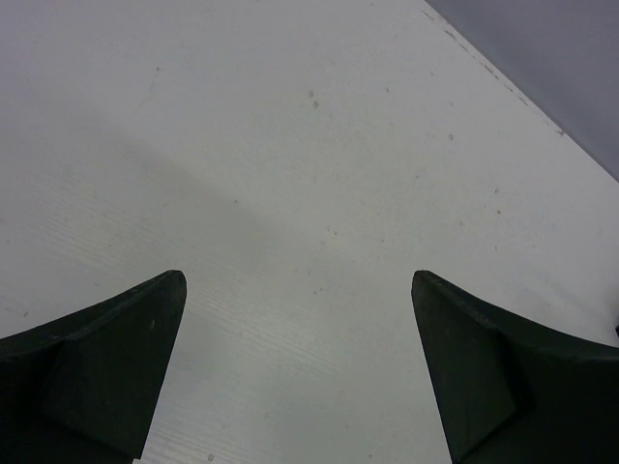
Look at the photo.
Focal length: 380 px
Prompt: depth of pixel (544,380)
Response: approx. 66 millimetres

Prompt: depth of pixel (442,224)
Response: approx. 414 millimetres

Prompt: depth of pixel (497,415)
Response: approx. 82 millimetres

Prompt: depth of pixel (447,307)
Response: approx. 113 millimetres

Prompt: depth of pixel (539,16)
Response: approx. 474 millimetres

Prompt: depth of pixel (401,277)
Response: approx. 373 millimetres

